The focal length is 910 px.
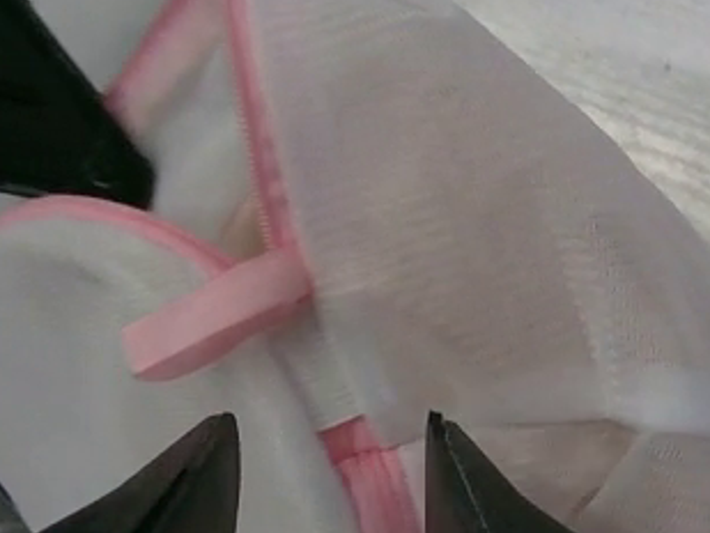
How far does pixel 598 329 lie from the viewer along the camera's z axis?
0.550ft

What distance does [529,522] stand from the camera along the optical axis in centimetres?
9.6

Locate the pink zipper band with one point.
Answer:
(384, 515)

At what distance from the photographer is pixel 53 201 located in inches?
7.99

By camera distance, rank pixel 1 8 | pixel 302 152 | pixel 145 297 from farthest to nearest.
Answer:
pixel 1 8 > pixel 145 297 > pixel 302 152

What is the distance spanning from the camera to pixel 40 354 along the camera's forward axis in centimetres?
22.2

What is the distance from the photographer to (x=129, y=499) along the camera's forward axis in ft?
0.339

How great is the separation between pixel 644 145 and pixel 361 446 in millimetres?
123

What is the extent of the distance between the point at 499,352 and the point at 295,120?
56 millimetres

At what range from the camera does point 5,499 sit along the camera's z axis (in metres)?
0.345

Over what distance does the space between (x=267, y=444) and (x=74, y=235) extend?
63mm

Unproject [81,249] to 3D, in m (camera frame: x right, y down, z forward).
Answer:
(-0.059, -0.004, 0.196)

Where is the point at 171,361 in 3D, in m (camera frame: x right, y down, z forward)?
(-0.035, 0.018, 0.170)

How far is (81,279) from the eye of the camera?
0.658ft

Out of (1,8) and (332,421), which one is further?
(1,8)

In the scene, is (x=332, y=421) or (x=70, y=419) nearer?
(x=332, y=421)

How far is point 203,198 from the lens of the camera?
0.223m

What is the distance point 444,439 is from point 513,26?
17.3 centimetres
